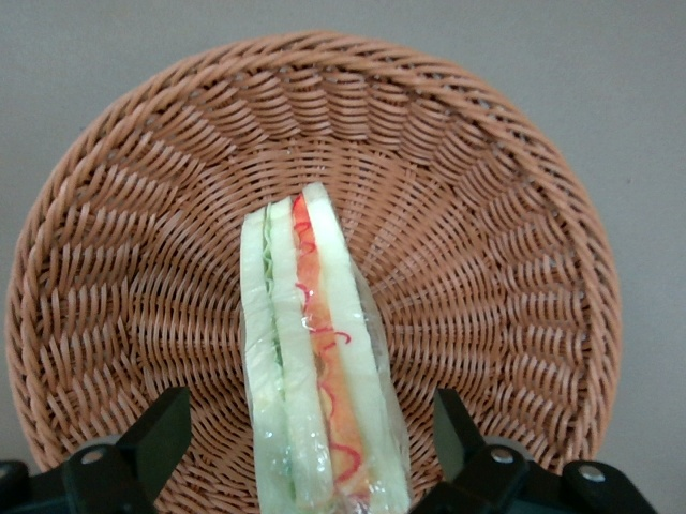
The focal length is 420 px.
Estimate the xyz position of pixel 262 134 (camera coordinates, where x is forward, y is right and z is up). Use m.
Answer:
(0.222, -0.045, 0.069)

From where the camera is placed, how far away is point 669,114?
241 mm

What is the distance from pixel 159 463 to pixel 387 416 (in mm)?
74

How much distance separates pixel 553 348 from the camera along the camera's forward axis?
21.4 cm

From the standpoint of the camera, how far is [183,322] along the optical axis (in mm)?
236

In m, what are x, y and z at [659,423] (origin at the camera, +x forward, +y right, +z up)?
(0.262, 0.198, -0.102)

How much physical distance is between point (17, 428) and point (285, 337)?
21.7cm

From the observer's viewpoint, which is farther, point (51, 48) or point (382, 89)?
point (51, 48)

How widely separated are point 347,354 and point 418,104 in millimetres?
119

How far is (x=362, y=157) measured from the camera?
226 millimetres

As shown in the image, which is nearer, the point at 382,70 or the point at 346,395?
the point at 346,395

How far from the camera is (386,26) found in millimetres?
234

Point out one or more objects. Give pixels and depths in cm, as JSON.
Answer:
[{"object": "sandwich", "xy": [316, 364], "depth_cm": 15.2}]

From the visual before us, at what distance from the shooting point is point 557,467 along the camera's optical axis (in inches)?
8.02

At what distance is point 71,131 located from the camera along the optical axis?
0.238 meters

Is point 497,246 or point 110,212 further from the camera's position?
point 497,246

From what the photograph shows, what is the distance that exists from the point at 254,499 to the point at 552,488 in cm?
19.6

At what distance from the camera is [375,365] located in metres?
0.153
